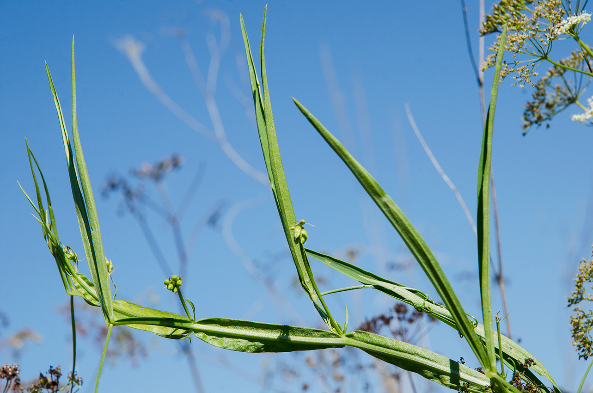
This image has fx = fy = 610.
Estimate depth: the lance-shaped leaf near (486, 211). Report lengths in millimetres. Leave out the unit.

167

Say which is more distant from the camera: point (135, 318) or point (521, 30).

point (521, 30)

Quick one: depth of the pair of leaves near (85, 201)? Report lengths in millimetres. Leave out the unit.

188

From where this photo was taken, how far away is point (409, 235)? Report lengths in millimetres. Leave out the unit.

165

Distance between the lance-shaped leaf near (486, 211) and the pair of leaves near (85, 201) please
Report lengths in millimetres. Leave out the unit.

118

